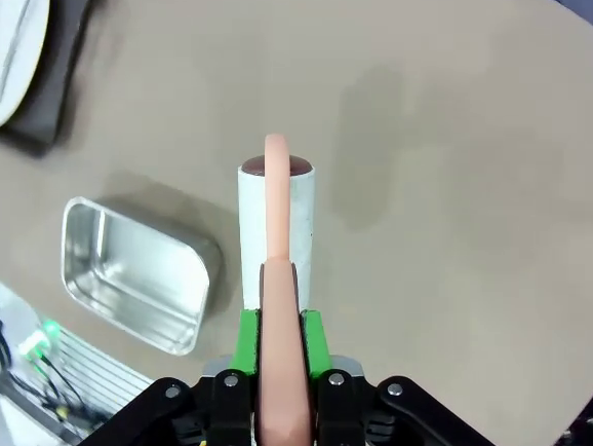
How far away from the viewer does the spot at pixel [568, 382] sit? 344mm
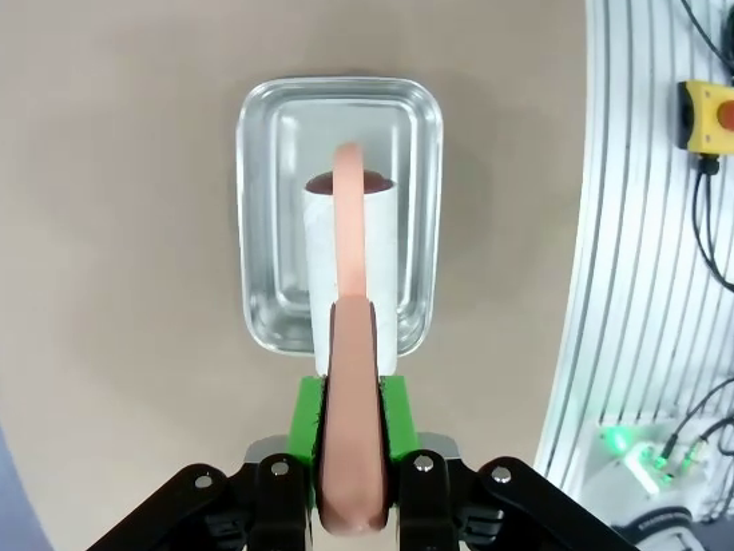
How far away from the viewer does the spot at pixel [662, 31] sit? 436mm
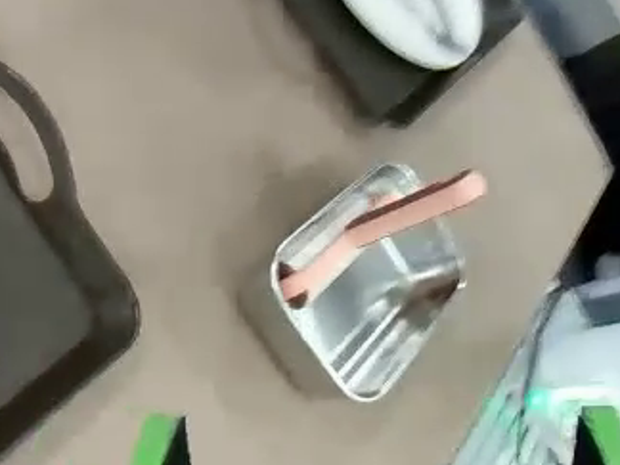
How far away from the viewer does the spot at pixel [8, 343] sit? 371mm
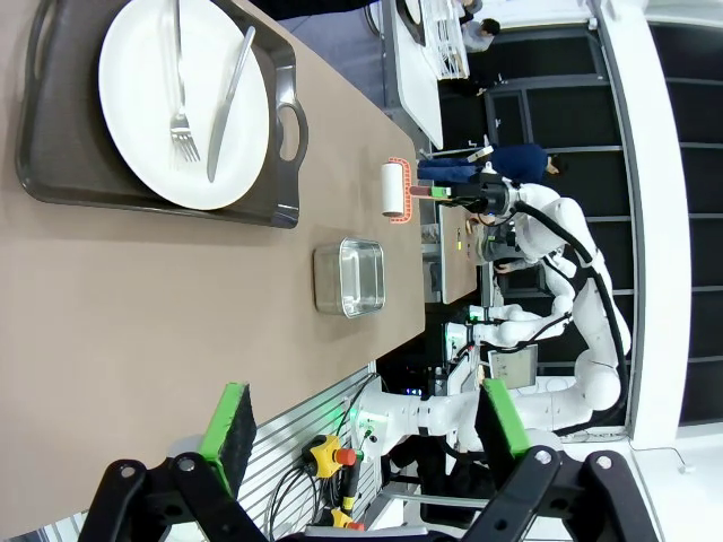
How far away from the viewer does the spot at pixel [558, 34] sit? 3883mm
